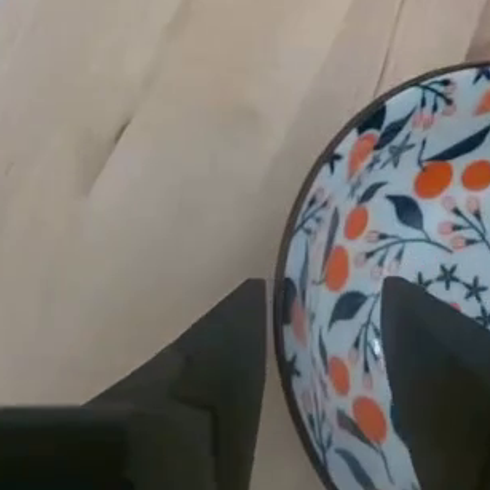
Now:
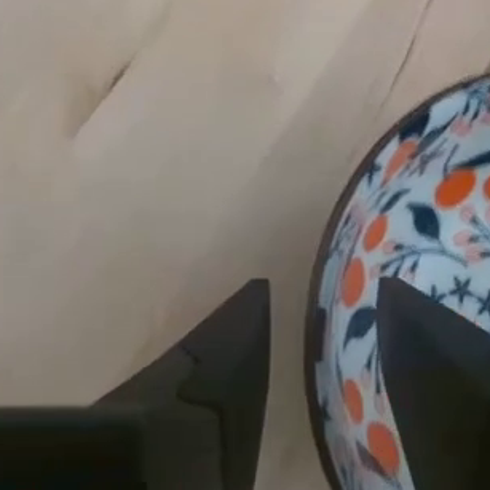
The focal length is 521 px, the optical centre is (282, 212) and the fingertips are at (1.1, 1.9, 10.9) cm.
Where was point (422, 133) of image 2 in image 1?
[380, 126]
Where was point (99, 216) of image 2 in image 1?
[119, 256]
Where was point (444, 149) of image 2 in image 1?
[413, 142]
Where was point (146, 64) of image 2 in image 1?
[144, 117]
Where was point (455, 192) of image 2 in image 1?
[434, 184]
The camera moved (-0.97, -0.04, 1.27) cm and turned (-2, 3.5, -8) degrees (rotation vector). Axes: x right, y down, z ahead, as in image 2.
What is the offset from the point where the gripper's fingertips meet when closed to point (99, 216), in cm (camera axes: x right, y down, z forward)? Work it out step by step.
Same point in image 1: (119, 256)
Lens distortion: small
Without the rotation = (119, 256) rotated by (2, -3.5, 8) degrees = (80, 213)
Shift in x = 80 - 99 = -19 px
Pixels from centre = 80 - 282 = -202 px
Depth = (focal length * move right - pixels from centre * move ahead) / shift = (521 * (-0.97) - (-202) * 1.27) / (-19) = (-505.37 - (-256.54)) / (-19) = -248.83 / (-19) = 13.1 cm
Right of the camera = (x - centre x) * depth / focal length = (99 - 282) * 13.1 / 521 = -4.6 cm
Down from the camera = (y - centre y) * depth / focal length = (216 - 212) * 13.1 / 521 = 0.1 cm
Offset = (right, down, depth) - fingertips = (-4.6, 0.1, 13.1) - (1.1, 1.9, 10.9) = (-5.7, -1.8, 2.2) cm
If I closed now, would that point be between the fingertips? no
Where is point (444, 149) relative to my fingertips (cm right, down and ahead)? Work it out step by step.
Same point in image 1: (413, 142)
Lens distortion: small
Without the rotation = (413, 142) rotated by (2, -3.5, 8) degrees = (390, 141)
Shift in x = 390 - 444 = -54 px
Pixels from centre = 390 - 282 = 108 px
Depth = (focal length * move right - pixels from centre * move ahead) / shift = (521 * (-0.97) - 108 * 1.27) / (-54) = (-505.37 - 137.16) / (-54) = -642.53 / (-54) = 11.9 cm
Right of the camera = (x - centre x) * depth / focal length = (444 - 282) * 11.9 / 521 = 3.7 cm
Down from the camera = (y - centre y) * depth / focal length = (149 - 212) * 11.9 / 521 = -1.4 cm
Offset = (right, down, depth) - fingertips = (3.7, -1.4, 11.9) - (1.1, 1.9, 10.9) = (2.6, -3.3, 1.0) cm
If I closed now, would that point be between the fingertips? no
